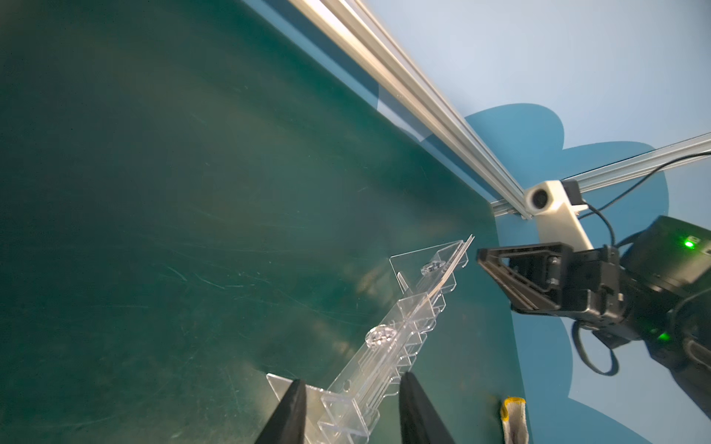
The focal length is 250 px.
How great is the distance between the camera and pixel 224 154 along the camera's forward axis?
204 mm

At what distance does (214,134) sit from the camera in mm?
201

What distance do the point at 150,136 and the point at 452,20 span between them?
12.51 inches

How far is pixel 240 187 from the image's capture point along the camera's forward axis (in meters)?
0.209

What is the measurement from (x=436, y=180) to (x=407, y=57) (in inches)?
9.81

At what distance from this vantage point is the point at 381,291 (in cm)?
30.8

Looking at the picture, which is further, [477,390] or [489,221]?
[489,221]

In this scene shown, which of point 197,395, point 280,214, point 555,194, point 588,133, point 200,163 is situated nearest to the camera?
point 197,395

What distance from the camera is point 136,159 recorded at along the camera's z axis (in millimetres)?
163

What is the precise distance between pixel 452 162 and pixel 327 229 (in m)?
0.382

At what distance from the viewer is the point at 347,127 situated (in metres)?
0.324

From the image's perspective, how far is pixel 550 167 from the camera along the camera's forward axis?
57.5 cm

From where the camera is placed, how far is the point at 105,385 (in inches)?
5.29

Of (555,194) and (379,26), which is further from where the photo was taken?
(555,194)

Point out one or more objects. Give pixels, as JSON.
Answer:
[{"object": "clear acrylic stand", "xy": [384, 346]}]

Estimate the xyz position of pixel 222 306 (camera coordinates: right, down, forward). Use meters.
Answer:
(-0.094, 0.041, 0.182)

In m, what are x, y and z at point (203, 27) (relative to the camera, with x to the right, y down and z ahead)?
(-0.126, -0.176, 0.213)

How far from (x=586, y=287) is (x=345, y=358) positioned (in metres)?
0.233
